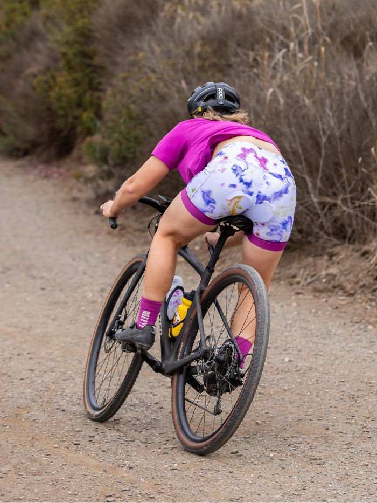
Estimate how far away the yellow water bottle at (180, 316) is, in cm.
740.2
